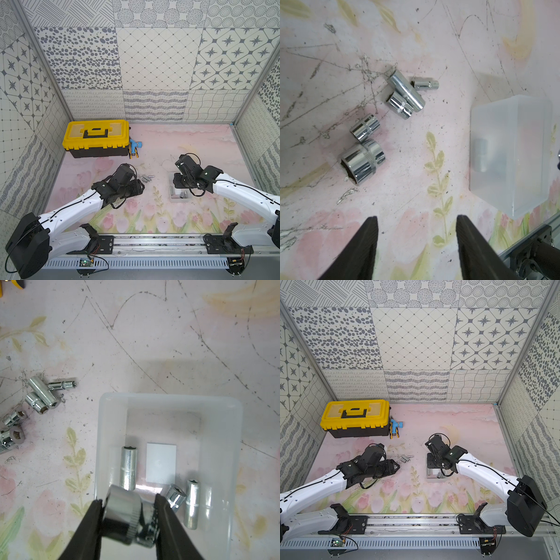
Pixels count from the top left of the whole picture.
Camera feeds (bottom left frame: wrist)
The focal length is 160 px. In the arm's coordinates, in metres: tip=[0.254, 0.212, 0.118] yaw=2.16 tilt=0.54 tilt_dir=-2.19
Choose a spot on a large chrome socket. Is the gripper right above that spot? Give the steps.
Large chrome socket: at (128, 516)
Spot straight below the gripper: (127, 506)
Error right in the image ≈ 0.004 m
Error up in the image ≈ 0.003 m
Image right, in the arm's axes = (cos(yaw), sin(yaw)) = (cos(2.16), sin(2.16)) = (-0.556, 0.831)
Image up, in the arm's axes = (-sin(yaw), cos(yaw)) = (-0.831, -0.556)
Move = error right × image right + error up × image up = 0.004 × (-0.556, 0.831) + 0.003 × (-0.831, -0.556) = (-0.005, 0.002) m
New position = tip + move = (0.254, 0.212) + (-0.005, 0.002) = (0.249, 0.214) m
Distance to move = √((-0.005)² + 0.002²) = 0.005 m
Lined up (within 0.02 m)? 0.005 < 0.02, so yes
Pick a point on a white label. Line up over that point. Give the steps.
White label: at (160, 462)
Spot straight below the gripper: (127, 506)
Error right in the image ≈ 0.020 m
Error up in the image ≈ 0.001 m
Image right, in the arm's axes = (cos(yaw), sin(yaw)) = (cos(2.16), sin(2.16)) = (-0.556, 0.831)
Image up, in the arm's axes = (-sin(yaw), cos(yaw)) = (-0.831, -0.556)
Move = error right × image right + error up × image up = 0.020 × (-0.556, 0.831) + 0.001 × (-0.831, -0.556) = (-0.012, 0.016) m
New position = tip + move = (0.254, 0.212) + (-0.012, 0.016) = (0.242, 0.228) m
Distance to move = √((-0.012)² + 0.016²) = 0.02000 m
Lined up before the move (within 0.02 m)? 0.02000 ≥ 0.02, so no
